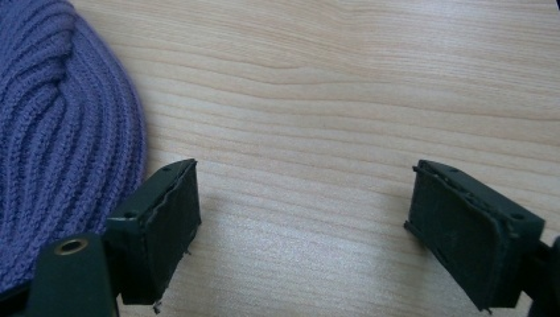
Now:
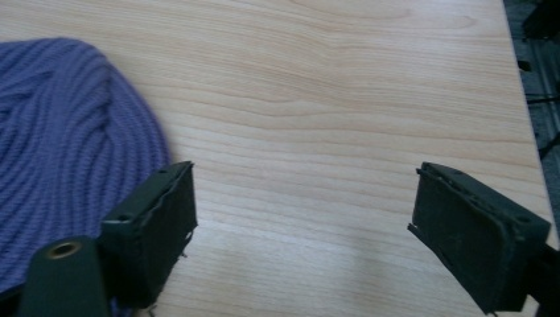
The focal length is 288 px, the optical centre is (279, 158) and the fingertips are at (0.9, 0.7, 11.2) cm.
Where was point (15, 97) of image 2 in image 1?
out of view
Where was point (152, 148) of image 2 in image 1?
[120, 112]
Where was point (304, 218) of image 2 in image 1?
[309, 206]
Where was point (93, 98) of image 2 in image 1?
[46, 46]
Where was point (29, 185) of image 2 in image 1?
out of view
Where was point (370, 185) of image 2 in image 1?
[392, 168]
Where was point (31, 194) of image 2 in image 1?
out of view
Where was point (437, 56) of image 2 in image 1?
[471, 22]
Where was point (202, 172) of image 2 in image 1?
[185, 146]
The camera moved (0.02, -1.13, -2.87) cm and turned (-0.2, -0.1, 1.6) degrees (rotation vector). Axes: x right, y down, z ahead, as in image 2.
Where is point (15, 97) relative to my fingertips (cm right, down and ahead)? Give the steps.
Same point in image 1: out of view, so can't triangulate
Estimated depth ≈ 14.1 cm
Right of the camera ≈ -13.1 cm
Down from the camera ≈ -3.0 cm
Offset = (right, down, depth) - fingertips = (-13.1, -3.0, 14.1) - (0.9, 0.7, 11.2) = (-14.0, -3.7, 2.9) cm
Between the fingers? no
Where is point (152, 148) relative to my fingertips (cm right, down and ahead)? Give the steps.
Same point in image 1: (120, 112)
Lens distortion: small
With the camera's turn undone = (120, 112) rotated by (0.2, 0.1, -1.6) degrees = (119, 115)
Parallax in x = 119 - 152 = -33 px
Pixels from centre = 119 - 279 = -160 px
Depth = (focal length · move right - pixels from centre · move ahead) / parallax = (288 · 0.02 - (-160) · (-2.87)) / (-33) = (5.76 - 459.2) / (-33) = -453.44 / (-33) = 13.7 cm
Right of the camera = (x - centre x) · depth / focal length = (152 - 279) · 13.7 / 288 = -6.0 cm
Down from the camera = (y - centre y) · depth / focal length = (148 - 158) · 13.7 / 288 = -0.5 cm
Offset = (right, down, depth) - fingertips = (-6.0, -0.5, 13.7) - (0.9, 0.7, 11.2) = (-6.9, -1.2, 2.5) cm
Between the fingers? no
